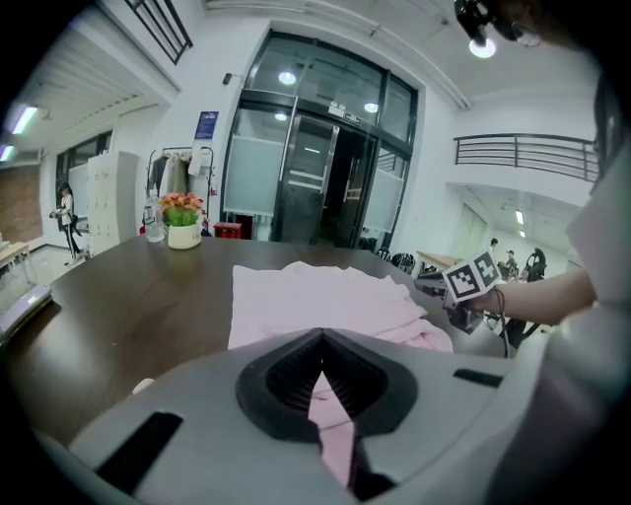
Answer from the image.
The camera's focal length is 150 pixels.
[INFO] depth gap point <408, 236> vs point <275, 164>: 0.8 meters
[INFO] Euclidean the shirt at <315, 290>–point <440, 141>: 4.4 meters
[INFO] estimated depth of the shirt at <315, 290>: 0.3 meters
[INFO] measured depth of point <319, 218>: 2.7 meters
